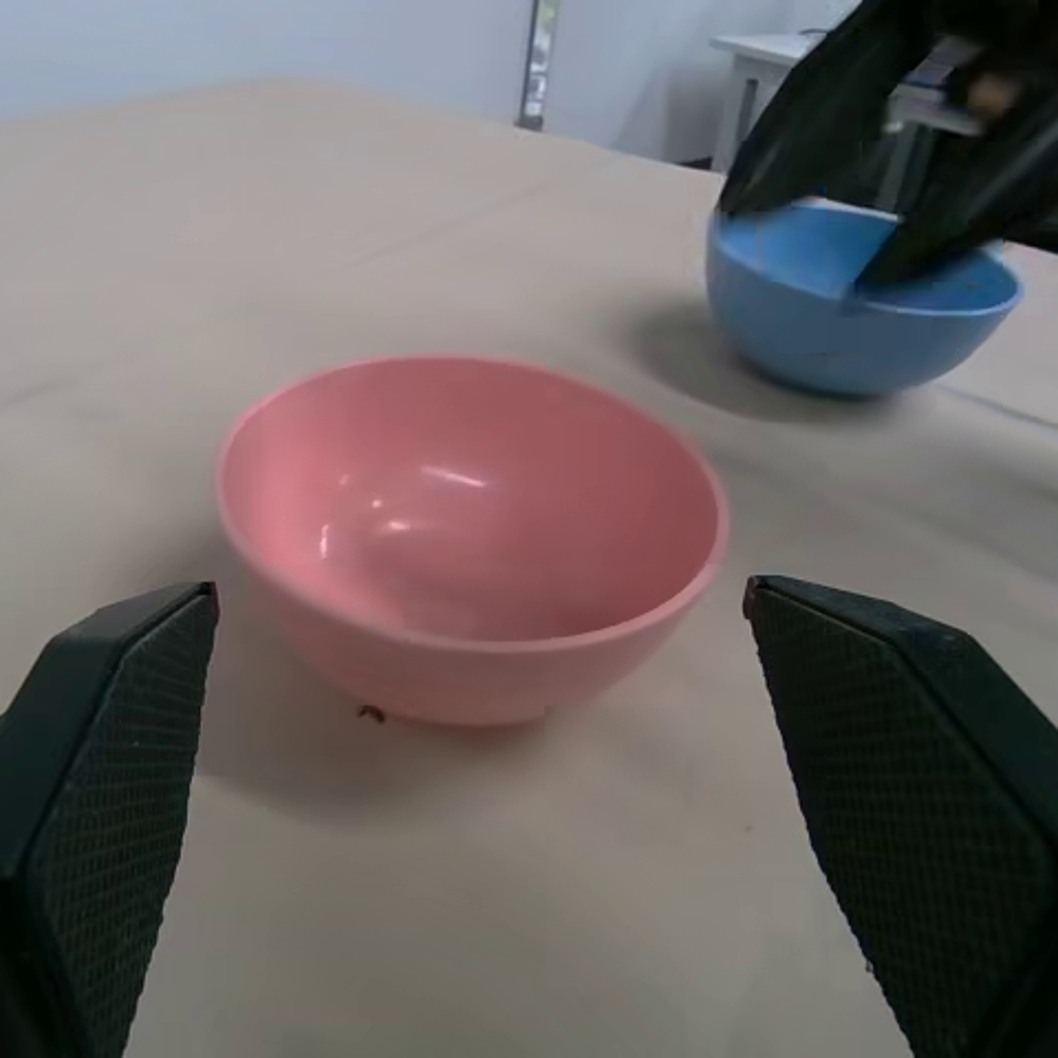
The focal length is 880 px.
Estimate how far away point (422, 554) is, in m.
0.272
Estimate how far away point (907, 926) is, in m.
0.071
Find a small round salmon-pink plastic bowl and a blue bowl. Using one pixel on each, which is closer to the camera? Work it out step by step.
Small round salmon-pink plastic bowl: pixel (474, 538), depth: about 27.5 cm
Blue bowl: pixel (759, 281), depth: about 36.3 cm
Comparison: 27.5 < 36.3
Answer: small round salmon-pink plastic bowl
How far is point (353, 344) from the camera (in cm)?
42.6
